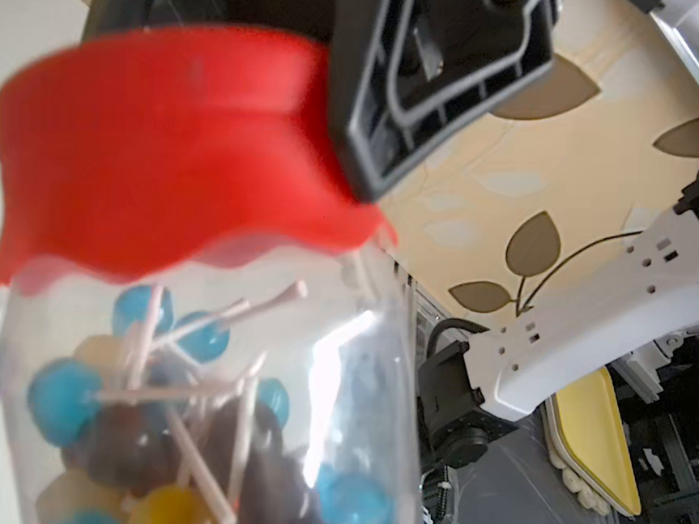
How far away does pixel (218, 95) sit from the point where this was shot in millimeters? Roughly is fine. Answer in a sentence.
It's 77 millimetres away.
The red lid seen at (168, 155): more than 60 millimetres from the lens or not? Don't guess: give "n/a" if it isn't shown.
yes
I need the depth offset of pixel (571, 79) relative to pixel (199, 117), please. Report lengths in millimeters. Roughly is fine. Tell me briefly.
583 millimetres farther.
